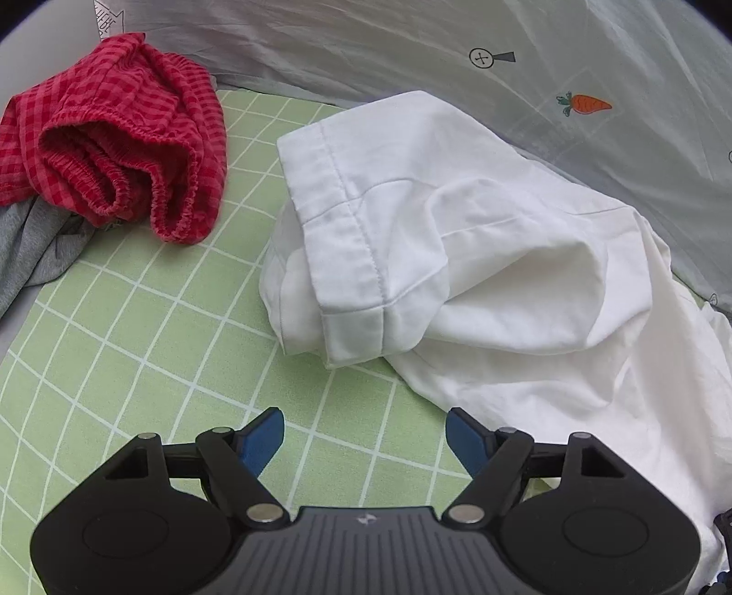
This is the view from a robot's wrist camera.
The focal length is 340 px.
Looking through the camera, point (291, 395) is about 7.5 in away.
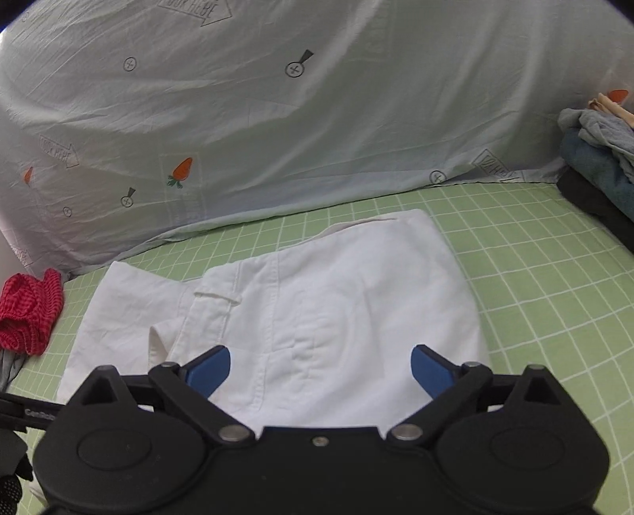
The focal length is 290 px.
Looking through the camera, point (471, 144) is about 16.0 in away.
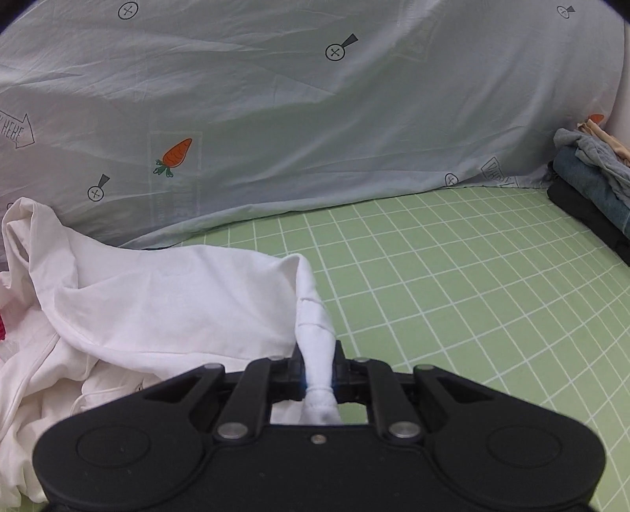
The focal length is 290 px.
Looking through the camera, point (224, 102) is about 12.8 in away.
